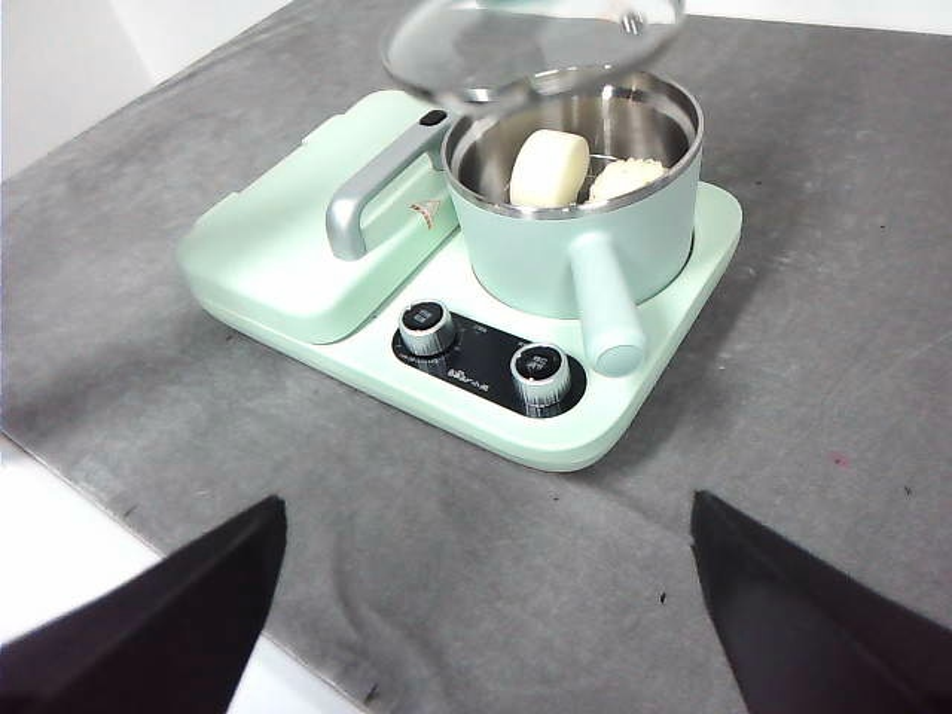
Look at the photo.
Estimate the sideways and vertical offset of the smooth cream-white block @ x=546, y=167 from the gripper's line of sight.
Slide 37 mm to the right and 29 mm up.

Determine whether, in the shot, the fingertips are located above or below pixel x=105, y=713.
The fingertips appear above pixel x=105, y=713 in the shot.

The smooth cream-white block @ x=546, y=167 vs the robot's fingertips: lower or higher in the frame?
In the frame, the smooth cream-white block @ x=546, y=167 appears higher than the robot's fingertips.

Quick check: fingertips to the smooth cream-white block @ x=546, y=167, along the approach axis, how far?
That'd be 333 mm.

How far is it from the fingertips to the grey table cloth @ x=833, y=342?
Something like 392 mm.

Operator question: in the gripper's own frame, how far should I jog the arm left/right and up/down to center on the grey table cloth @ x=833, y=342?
To line the gripper up with the grey table cloth @ x=833, y=342 in its own frame, it should move 226 mm to the right and 81 mm down.

